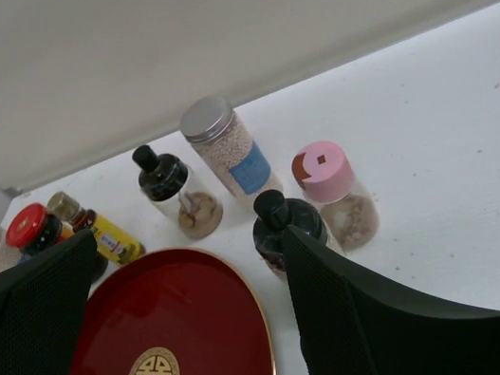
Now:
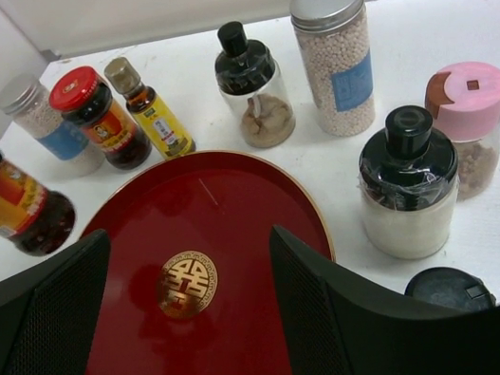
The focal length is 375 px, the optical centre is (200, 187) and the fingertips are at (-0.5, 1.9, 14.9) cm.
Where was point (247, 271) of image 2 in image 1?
[203, 354]
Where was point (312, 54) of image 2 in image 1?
[207, 158]
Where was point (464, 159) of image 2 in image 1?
[353, 212]
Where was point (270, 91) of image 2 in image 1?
[193, 189]
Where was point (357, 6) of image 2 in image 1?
[227, 116]
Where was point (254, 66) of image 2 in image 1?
[168, 175]
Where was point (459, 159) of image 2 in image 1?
[340, 214]
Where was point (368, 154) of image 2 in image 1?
[257, 232]
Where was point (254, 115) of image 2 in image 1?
[187, 211]
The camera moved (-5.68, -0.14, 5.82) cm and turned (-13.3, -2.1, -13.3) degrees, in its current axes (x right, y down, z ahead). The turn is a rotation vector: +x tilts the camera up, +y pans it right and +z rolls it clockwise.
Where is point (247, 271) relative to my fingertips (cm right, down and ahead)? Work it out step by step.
In image 1: (203, 354)
Lens distortion: small
Corrected for the turn = (203, 354) rotated by (13.3, 2.1, 13.3) degrees = (190, 257)
Shift in x = 190 - 247 = -57 px
Pixels from centre = 190 - 200 = -10 px
Depth = (focal length * move right - pixels from centre * move ahead) / shift = (375 * (-5.68) - (-10) * 5.82) / (-57) = (-2130 - (-58.2)) / (-57) = -2071.8 / (-57) = 36.3 cm
Right of the camera = (x - centre x) * depth / focal length = (247 - 200) * 36.3 / 375 = 4.5 cm
Down from the camera = (y - centre y) * depth / focal length = (271 - 187) * 36.3 / 375 = 8.1 cm
From the fingertips = (right, down, depth) - fingertips = (4.5, 8.1, 36.3) - (-0.5, 1.9, 14.9) = (5.0, 6.2, 21.4) cm
Would the fingertips close on that exact spot? no
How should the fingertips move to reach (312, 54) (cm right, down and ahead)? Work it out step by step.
In image 1: (207, 158)
Lens distortion: small
Corrected for the turn = (207, 158) rotated by (13.3, 2.1, 13.3) degrees = (239, 72)
Shift in x = 239 - 312 = -73 px
Pixels from centre = 239 - 200 = 39 px
Depth = (focal length * move right - pixels from centre * move ahead) / shift = (375 * (-5.68) - 39 * 5.82) / (-73) = (-2130 - 226.98) / (-73) = -2356.98 / (-73) = 32.3 cm
Right of the camera = (x - centre x) * depth / focal length = (312 - 200) * 32.3 / 375 = 9.6 cm
Down from the camera = (y - centre y) * depth / focal length = (54 - 187) * 32.3 / 375 = -11.5 cm
From the fingertips = (right, down, depth) - fingertips = (9.6, -11.5, 32.3) - (-0.5, 1.9, 14.9) = (10.1, -13.4, 17.4) cm
Would the fingertips close on that exact spot? no
